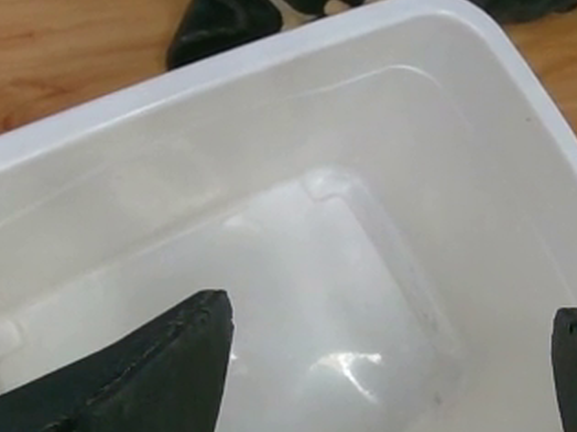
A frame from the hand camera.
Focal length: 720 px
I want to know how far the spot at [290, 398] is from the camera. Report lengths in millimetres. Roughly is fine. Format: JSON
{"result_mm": 454}

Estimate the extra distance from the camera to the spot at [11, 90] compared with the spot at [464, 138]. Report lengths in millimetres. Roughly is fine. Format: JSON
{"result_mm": 79}

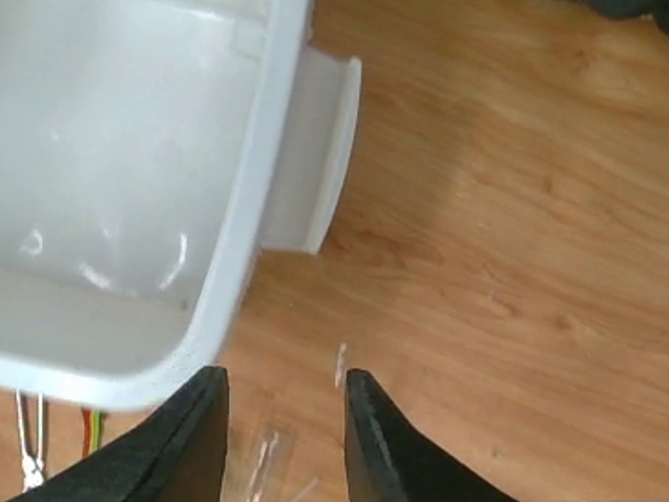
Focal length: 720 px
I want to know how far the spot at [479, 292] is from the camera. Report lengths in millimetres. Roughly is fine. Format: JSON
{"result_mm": 434}

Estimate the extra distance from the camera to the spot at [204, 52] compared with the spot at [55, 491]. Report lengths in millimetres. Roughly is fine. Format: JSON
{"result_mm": 364}

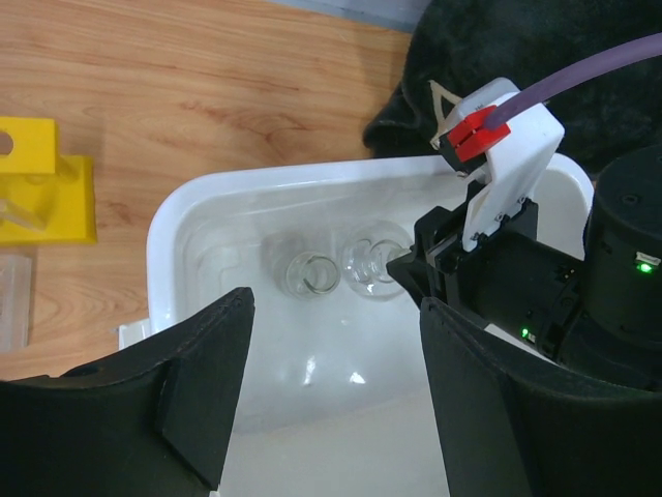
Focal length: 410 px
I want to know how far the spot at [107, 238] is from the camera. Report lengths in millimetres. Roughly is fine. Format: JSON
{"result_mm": 362}

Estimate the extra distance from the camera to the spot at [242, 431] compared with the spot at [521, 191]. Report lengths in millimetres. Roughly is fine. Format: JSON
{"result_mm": 167}

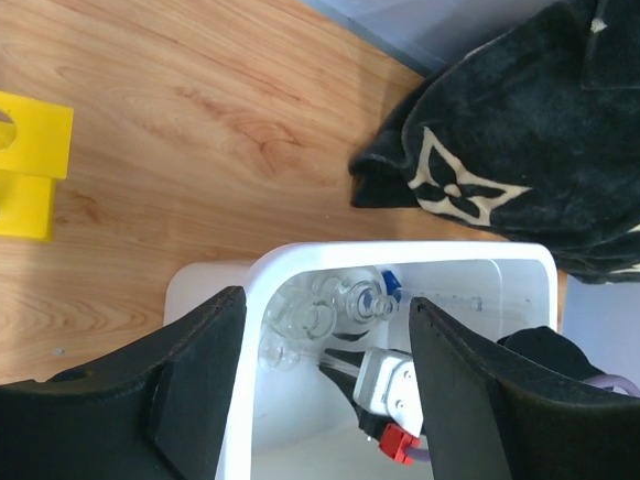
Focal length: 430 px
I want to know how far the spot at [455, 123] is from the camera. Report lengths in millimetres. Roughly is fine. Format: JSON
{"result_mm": 442}

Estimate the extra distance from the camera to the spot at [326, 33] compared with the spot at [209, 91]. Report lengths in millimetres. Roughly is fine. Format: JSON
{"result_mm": 73}

